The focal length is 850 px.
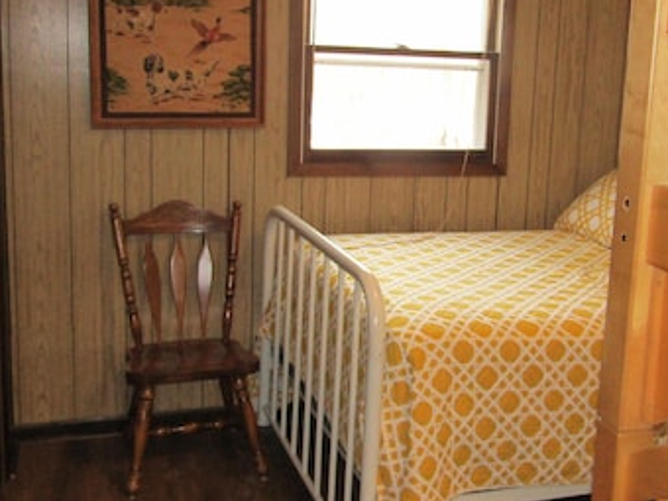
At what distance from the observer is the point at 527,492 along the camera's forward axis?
2.47 metres

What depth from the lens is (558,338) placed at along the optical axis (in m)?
2.41

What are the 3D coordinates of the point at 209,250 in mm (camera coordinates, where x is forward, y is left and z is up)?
(3365, 481, 3)

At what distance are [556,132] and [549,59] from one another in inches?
13.1

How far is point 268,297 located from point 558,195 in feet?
4.78

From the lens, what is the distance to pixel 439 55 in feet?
11.7

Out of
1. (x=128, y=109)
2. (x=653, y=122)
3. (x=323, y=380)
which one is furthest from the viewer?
(x=128, y=109)

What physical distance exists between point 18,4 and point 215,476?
1818 millimetres

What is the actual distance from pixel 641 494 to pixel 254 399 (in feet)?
7.86

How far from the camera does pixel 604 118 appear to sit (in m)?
3.85

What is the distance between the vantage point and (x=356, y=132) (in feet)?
11.8

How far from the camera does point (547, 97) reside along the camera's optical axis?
12.3ft

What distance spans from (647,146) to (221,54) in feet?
7.78

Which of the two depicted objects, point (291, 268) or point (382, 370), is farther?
point (291, 268)

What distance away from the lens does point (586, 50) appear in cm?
376

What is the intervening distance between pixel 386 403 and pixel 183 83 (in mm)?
1591

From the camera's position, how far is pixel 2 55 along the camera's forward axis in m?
3.07

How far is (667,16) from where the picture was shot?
112cm

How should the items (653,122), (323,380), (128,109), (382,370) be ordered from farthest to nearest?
(128,109) > (323,380) > (382,370) > (653,122)

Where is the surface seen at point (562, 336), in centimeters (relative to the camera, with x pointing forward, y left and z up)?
(241, -66, -25)

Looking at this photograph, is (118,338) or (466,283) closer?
(466,283)

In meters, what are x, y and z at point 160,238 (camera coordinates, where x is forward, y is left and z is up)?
(3.36, 0.67, 0.05)

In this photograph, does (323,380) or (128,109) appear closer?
(323,380)
